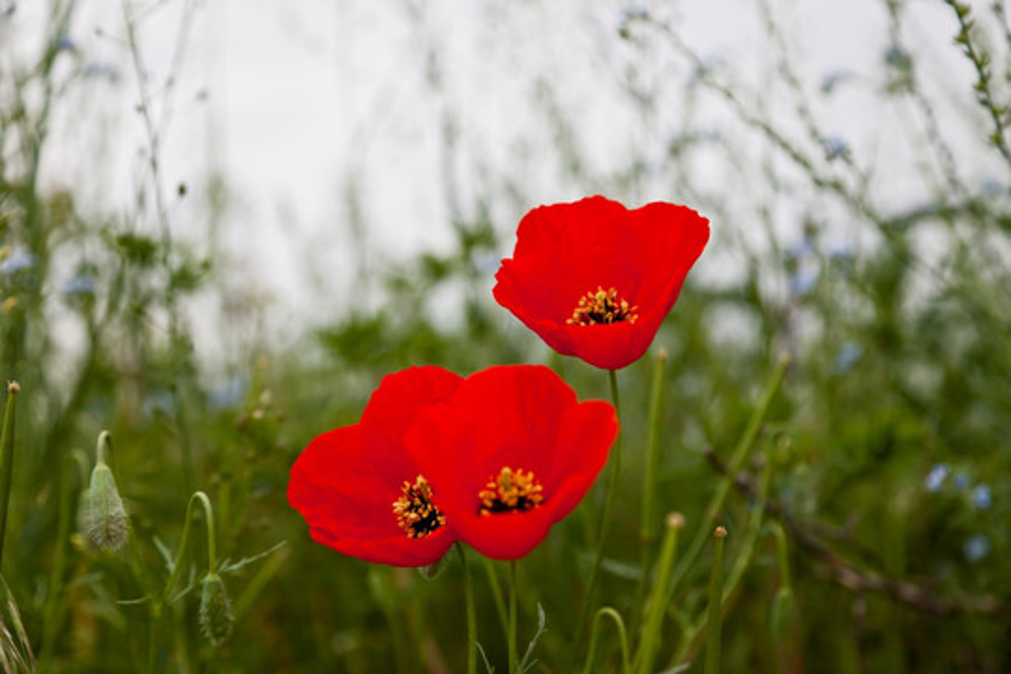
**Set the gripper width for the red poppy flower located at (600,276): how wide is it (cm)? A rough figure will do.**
Somewhere near 7 cm.

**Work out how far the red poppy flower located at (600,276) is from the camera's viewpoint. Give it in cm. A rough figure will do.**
I'd estimate 50 cm.

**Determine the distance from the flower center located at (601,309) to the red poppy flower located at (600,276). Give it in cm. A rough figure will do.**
Around 1 cm, point to point.

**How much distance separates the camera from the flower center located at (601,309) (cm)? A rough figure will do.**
Its depth is about 49 cm.

